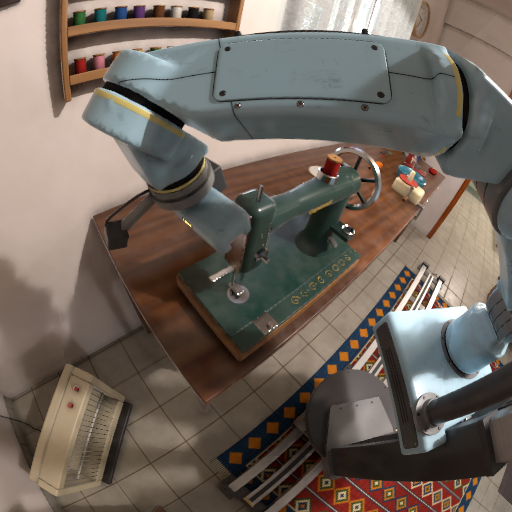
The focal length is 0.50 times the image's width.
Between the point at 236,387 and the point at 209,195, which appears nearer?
the point at 209,195

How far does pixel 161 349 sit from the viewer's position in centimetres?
115.4

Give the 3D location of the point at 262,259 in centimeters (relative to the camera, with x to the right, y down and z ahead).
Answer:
(1.0, 0.5, 39.4)

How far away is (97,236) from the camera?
0.709 m

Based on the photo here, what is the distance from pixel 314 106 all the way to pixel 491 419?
1.768 ft

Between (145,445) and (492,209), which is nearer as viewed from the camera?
(492,209)

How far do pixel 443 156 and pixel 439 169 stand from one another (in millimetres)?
2494

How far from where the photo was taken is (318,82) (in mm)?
113

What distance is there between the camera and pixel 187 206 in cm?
23.5

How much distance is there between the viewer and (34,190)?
1.517ft

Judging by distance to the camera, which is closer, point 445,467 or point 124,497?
point 445,467

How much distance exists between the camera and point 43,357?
2.620 feet

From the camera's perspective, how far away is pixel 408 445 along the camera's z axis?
338mm

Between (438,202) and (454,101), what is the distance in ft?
8.555

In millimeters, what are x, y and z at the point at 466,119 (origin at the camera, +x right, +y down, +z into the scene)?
(120, -78, 96)

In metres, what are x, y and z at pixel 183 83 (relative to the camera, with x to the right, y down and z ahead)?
(-0.045, -0.107, 0.129)

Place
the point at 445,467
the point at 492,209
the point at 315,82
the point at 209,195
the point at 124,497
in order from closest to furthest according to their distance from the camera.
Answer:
the point at 315,82, the point at 492,209, the point at 209,195, the point at 445,467, the point at 124,497

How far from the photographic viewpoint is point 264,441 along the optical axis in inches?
36.88

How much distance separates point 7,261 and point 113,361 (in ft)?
2.472

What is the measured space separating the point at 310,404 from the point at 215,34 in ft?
4.203

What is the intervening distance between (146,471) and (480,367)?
123.7 centimetres

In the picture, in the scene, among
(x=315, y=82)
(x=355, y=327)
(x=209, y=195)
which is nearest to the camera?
(x=315, y=82)

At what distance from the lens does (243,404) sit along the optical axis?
41.25 inches
